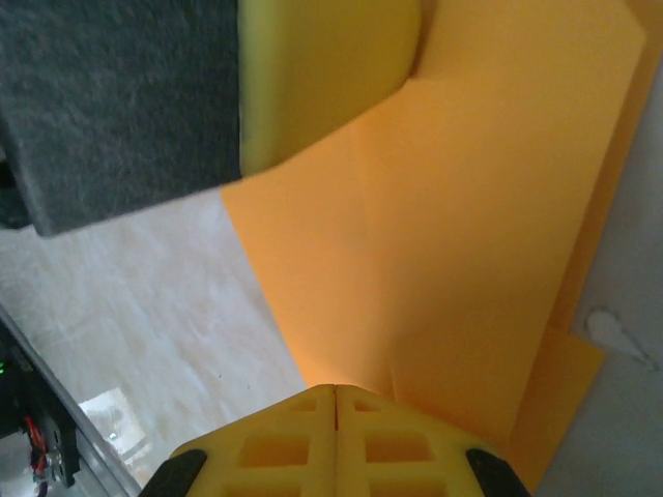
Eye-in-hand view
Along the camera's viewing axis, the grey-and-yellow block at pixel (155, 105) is 5 cm out.
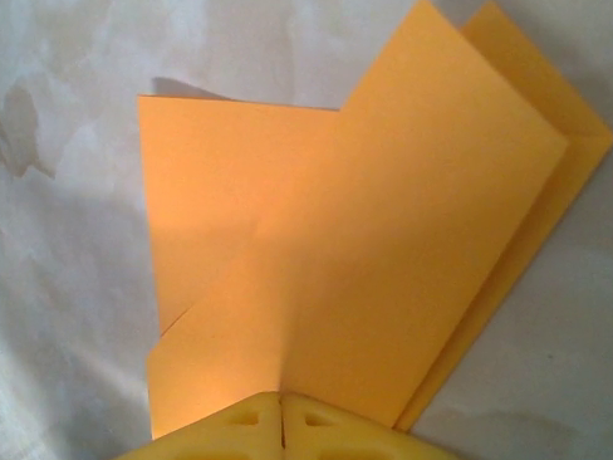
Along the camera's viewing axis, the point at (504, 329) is 6 cm out.
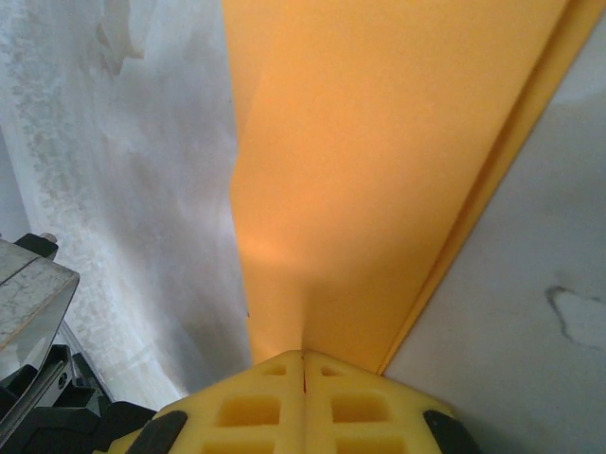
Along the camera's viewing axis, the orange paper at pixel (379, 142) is 6 cm out.
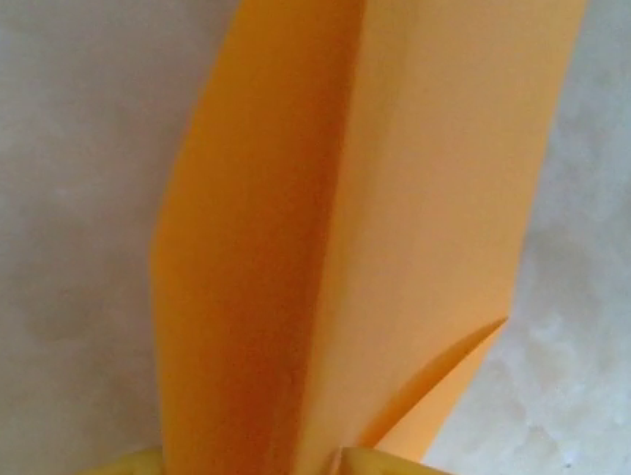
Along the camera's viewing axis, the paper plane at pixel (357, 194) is 11 cm out.
